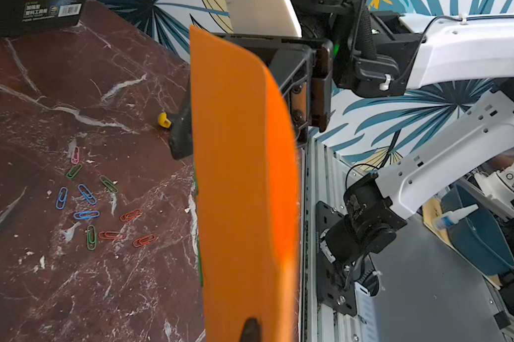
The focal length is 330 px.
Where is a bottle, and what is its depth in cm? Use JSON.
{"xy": [449, 219], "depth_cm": 87.2}
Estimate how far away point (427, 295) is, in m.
0.662
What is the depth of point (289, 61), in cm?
21.4
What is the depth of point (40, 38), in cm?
52.5
